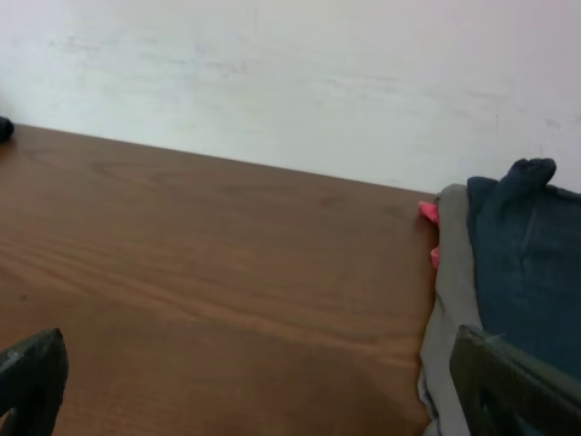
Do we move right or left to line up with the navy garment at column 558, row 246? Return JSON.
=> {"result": "right"}
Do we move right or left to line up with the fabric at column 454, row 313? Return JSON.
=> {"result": "right"}
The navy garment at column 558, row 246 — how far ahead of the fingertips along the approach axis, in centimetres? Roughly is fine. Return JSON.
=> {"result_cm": 27}
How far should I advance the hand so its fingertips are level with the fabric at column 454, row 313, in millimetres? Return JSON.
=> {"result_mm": 191}
